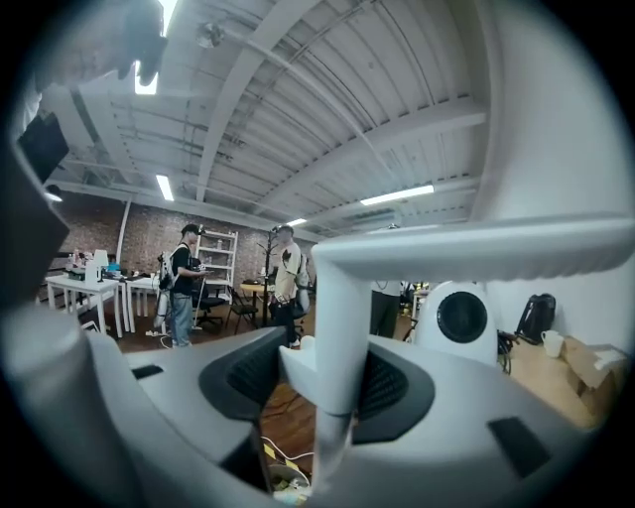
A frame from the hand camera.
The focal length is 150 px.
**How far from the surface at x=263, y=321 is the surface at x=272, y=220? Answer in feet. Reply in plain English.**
A straight line from the surface at x=272, y=220 to the surface at x=263, y=321 would be 12.1 feet long.

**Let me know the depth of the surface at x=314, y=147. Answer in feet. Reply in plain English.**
From the viewpoint of this photo, the surface at x=314, y=147 is 6.8 feet away.

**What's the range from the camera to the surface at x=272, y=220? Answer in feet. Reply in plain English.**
From the lens, the surface at x=272, y=220 is about 17.0 feet away.

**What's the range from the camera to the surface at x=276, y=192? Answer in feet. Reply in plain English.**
Along the camera's viewing axis, the surface at x=276, y=192 is 10.6 feet out.

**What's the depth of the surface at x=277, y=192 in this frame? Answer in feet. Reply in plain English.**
The picture puts the surface at x=277, y=192 at a depth of 10.5 feet.

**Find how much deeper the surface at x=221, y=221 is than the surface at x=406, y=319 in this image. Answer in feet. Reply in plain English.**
The surface at x=221, y=221 sits deeper in the scene than the surface at x=406, y=319, by 3.0 feet.

